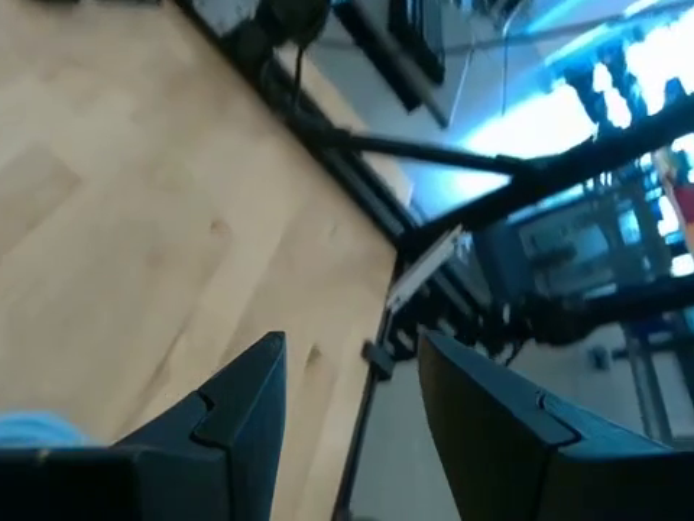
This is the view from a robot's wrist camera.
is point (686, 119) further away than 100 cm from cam No
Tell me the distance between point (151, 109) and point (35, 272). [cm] 21.8 cm
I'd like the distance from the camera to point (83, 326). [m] 0.342 m
